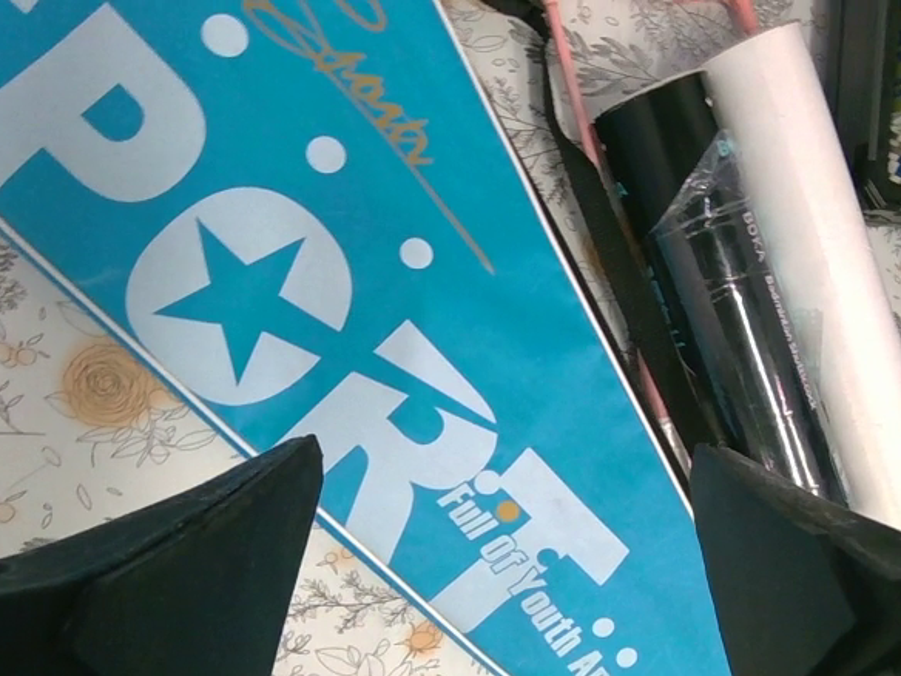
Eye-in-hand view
Operator: The blue cover at (233, 158) lands on which side, right or left, if the image is flipped side-to-side?
Robot: Right
Operator: Would cropping away the left half of this picture keep the white tube in view?
Robot: Yes
